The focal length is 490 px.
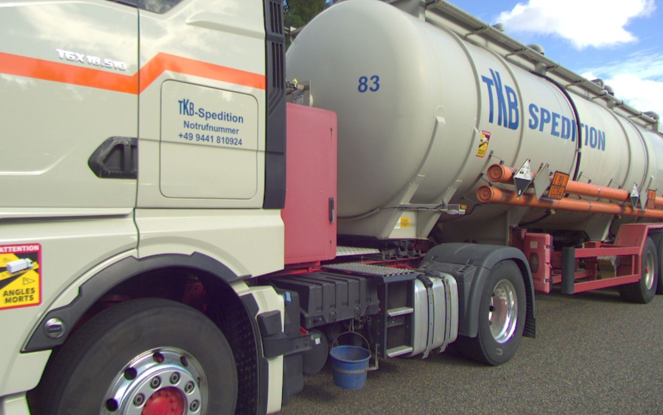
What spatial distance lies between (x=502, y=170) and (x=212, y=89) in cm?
335

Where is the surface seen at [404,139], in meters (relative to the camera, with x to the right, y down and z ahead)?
(0.62, -0.57, 4.35)

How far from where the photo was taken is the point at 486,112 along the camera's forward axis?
4.93m

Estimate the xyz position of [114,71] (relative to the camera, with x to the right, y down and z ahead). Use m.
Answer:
(-1.00, -0.60, 2.18)

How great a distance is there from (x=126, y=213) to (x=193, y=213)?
355 millimetres

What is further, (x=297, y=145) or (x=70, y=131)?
(x=297, y=145)

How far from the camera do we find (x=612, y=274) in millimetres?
8047

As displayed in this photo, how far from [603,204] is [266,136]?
5.89 metres

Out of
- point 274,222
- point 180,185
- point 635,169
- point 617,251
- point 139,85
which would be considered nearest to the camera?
point 139,85

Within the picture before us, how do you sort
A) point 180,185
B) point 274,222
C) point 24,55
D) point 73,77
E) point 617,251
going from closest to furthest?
1. point 24,55
2. point 73,77
3. point 180,185
4. point 274,222
5. point 617,251

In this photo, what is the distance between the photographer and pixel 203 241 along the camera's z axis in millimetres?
2511

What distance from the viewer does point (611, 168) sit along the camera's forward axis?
7.62 metres

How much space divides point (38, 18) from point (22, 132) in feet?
1.54

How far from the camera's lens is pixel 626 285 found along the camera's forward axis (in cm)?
830

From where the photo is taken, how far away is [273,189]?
113 inches

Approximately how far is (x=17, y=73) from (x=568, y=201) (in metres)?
6.13

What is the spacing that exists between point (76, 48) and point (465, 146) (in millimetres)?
3684

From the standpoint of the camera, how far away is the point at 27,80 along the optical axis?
192cm

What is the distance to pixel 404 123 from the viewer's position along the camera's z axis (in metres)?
4.32

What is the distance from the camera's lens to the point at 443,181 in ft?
16.3

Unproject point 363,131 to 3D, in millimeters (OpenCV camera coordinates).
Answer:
(274, -656, 4453)

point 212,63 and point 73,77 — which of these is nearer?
point 73,77

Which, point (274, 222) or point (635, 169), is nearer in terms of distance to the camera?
point (274, 222)
